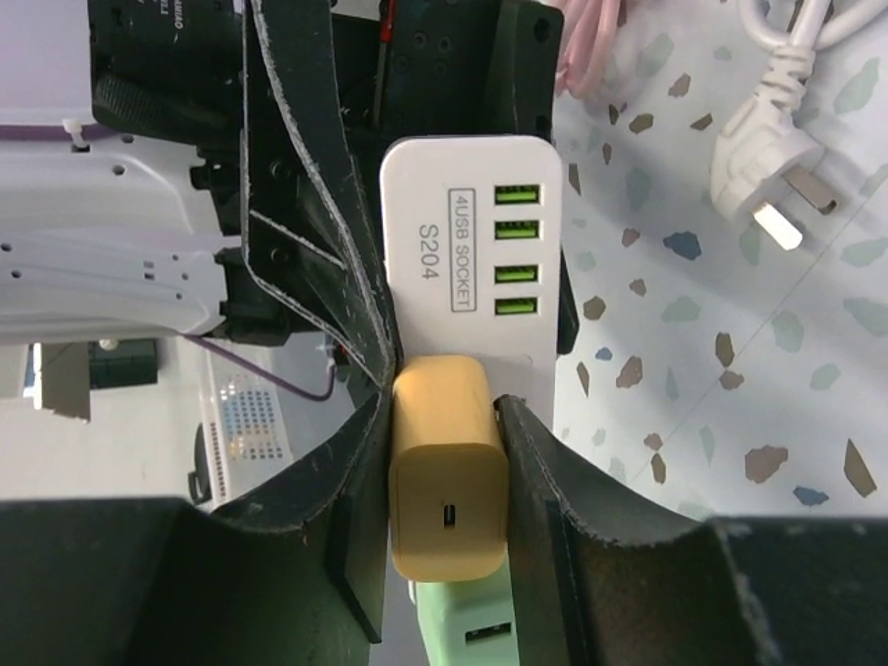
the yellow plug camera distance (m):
0.117
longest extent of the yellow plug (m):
0.055
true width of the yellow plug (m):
0.025
